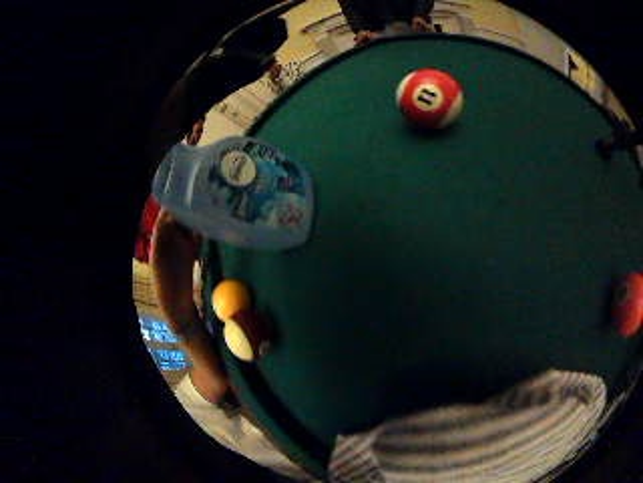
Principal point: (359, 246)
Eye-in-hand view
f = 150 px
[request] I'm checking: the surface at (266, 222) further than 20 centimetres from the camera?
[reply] No.
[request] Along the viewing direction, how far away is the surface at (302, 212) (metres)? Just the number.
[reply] 0.123
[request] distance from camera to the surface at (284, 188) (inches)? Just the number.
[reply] 4.4
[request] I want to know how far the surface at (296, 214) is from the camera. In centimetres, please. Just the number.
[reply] 11.8
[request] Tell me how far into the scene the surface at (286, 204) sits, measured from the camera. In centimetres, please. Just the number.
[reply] 11.3
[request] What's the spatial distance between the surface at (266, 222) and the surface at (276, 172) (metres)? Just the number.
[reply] 0.046
